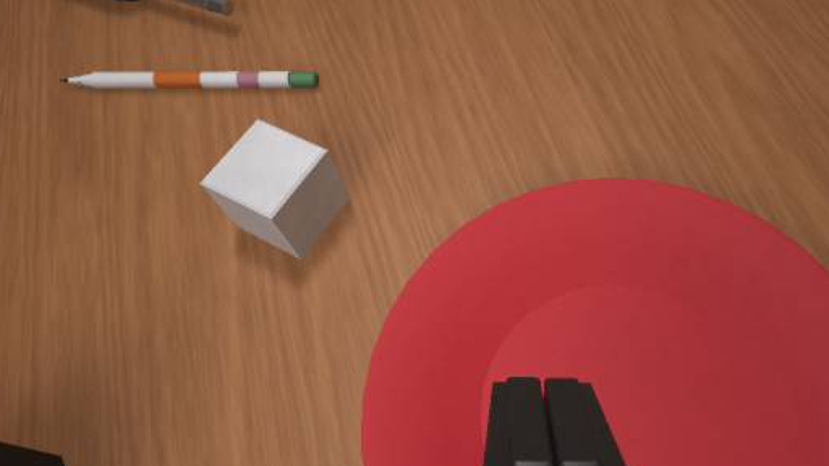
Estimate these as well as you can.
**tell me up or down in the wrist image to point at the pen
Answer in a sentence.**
To point straight at the pen, the robot's hand shifts in its camera picture up.

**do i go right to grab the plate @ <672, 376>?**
yes

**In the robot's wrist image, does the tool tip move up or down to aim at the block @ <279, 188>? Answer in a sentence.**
In the camera picture, the vertical way to aim at the block @ <279, 188> is up.

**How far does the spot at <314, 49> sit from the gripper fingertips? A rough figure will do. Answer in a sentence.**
The spot at <314, 49> is located 10 in from the end effector's fingertips.

